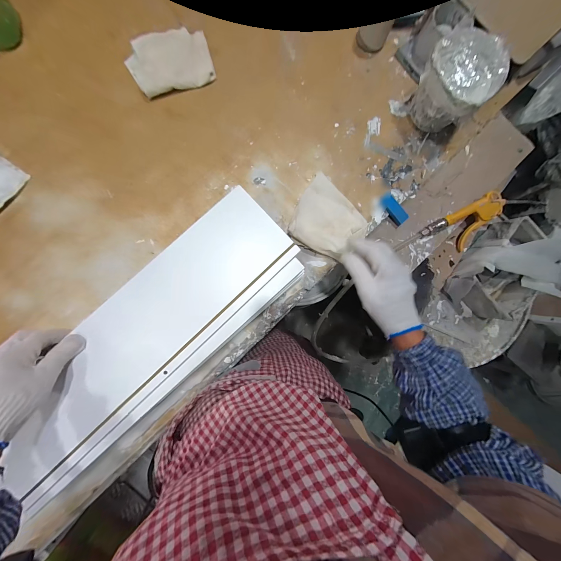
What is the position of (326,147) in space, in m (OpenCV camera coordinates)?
(0.096, -0.279, 0.505)

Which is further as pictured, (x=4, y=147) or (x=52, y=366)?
(x=4, y=147)

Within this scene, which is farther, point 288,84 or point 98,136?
point 288,84

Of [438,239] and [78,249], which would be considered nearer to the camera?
[78,249]

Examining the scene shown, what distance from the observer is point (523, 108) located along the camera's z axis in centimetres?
65.6

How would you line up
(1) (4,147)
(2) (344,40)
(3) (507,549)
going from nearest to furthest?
(3) (507,549) → (1) (4,147) → (2) (344,40)

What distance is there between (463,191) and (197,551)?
69.5cm

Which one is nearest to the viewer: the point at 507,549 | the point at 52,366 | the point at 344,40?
the point at 507,549

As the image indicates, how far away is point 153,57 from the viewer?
1.541 ft

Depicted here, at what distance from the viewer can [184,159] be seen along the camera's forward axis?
480 mm

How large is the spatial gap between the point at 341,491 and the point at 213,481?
0.103 metres

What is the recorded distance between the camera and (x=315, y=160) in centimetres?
50.3

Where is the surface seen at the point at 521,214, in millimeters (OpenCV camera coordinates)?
(1170, -320, 1172)

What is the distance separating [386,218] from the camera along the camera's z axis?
20.22 inches

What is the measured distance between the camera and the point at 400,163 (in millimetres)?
517

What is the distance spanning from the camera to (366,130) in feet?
1.699

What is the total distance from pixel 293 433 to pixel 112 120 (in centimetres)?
60.2

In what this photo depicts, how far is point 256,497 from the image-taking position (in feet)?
0.591

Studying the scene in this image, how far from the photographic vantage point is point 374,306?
1.111 feet

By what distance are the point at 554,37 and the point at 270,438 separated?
0.898m

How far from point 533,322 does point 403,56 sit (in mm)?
1371

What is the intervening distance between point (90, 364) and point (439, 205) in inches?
27.85

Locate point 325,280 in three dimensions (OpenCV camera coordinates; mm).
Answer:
(119, 1, 642)
